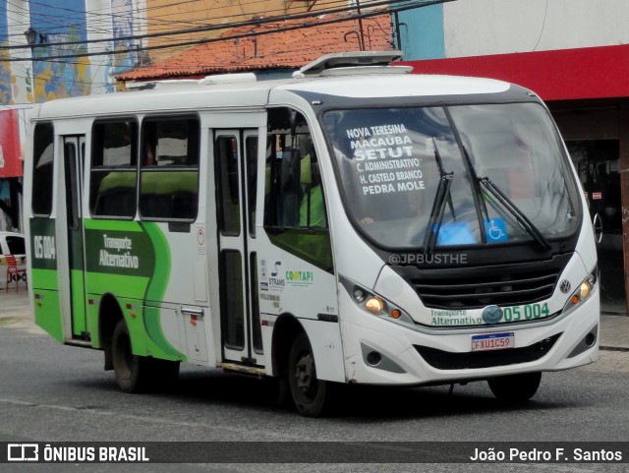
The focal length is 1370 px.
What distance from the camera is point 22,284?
36.5 m

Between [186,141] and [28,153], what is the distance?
12.2 ft

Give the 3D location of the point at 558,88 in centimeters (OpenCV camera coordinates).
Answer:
(348, -210, 1948)

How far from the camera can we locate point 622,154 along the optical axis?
19891 mm

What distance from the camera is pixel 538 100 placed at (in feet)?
37.9

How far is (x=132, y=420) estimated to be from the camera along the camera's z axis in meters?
11.9

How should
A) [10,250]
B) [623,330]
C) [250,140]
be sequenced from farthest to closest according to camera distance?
[10,250] > [623,330] > [250,140]

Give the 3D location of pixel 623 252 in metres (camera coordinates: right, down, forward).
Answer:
(4.55, 0.23, 20.14)

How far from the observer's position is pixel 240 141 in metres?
12.0

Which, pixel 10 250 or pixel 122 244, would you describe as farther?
pixel 10 250

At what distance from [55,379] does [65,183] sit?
2.56 metres

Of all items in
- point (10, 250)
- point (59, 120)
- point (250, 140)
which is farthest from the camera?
point (10, 250)

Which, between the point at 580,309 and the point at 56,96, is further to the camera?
the point at 56,96

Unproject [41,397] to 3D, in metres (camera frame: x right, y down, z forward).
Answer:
(-2.80, 1.66, 14.04)

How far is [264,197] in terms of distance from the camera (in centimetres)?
1149

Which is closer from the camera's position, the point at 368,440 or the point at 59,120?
the point at 368,440

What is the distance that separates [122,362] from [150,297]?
138 cm

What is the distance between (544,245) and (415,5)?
42.8 feet

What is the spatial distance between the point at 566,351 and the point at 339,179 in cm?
225

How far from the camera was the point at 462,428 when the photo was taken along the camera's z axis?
33.1ft

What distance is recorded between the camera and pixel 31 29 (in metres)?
39.5

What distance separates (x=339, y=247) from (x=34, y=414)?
3.85 m

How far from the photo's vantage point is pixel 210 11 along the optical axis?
119 feet
